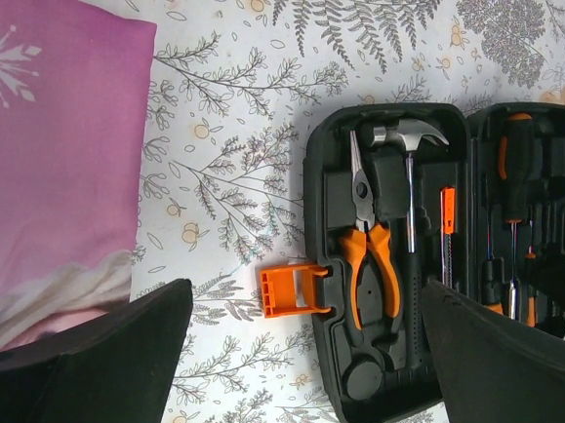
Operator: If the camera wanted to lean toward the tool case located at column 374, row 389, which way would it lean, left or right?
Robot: right
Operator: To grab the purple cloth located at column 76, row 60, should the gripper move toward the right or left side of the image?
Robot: left
